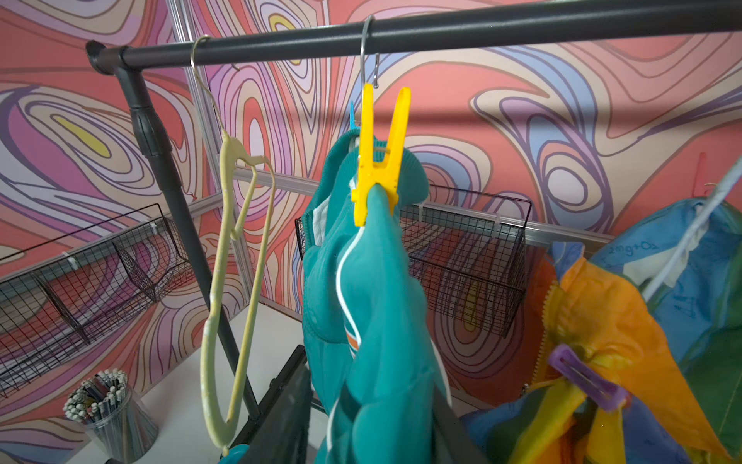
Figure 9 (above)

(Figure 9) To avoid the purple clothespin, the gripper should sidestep left.
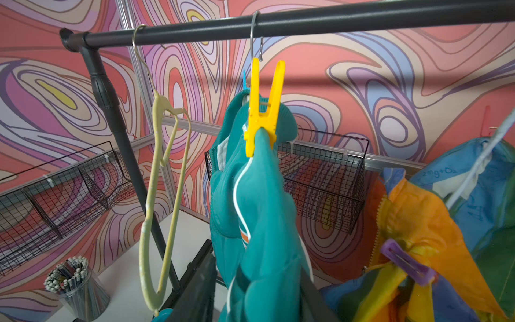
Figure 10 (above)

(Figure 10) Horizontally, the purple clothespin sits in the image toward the right.
